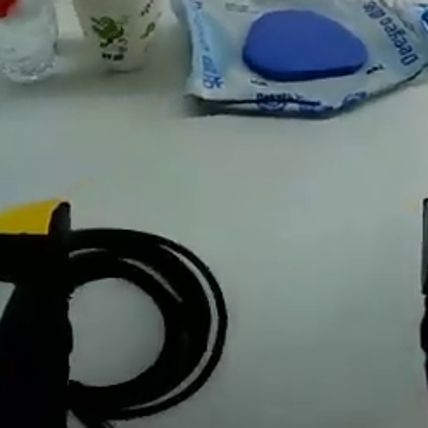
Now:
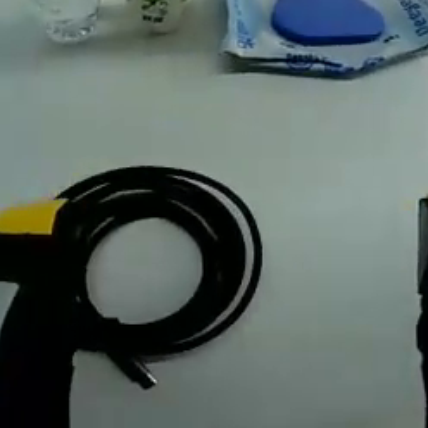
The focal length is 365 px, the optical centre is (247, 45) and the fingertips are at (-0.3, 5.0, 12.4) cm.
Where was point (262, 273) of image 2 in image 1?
[228, 334]
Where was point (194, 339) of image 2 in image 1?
[160, 402]
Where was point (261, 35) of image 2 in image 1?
[230, 72]
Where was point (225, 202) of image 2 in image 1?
[185, 263]
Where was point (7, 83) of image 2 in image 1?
out of view
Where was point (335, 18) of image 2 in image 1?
[313, 48]
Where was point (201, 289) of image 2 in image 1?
[165, 350]
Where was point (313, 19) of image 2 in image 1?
[288, 51]
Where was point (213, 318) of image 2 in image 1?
[179, 381]
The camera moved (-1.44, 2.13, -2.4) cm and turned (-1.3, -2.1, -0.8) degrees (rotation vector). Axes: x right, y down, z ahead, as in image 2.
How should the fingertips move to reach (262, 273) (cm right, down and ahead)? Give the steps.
In image 1: (228, 334)
Lens distortion: too large to triangulate
Depth: about 16.9 cm
Right of the camera: about 0.8 cm
Down from the camera: about 12.3 cm
From the fingertips = (right, down, depth) - fingertips = (0.8, 12.3, 16.9) - (-0.3, 5.0, 12.4) = (1.1, 7.3, 4.5) cm
Between the fingers? no
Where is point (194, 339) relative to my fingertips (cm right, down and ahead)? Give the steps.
In image 1: (160, 402)
Lens distortion: too large to triangulate
Depth: about 13.0 cm
Right of the camera: about -2.5 cm
Down from the camera: about 14.0 cm
From the fingertips = (right, down, depth) - fingertips = (-2.5, 14.0, 13.0) - (-0.3, 5.0, 12.4) = (-2.2, 9.0, 0.6) cm
Between the fingers? no
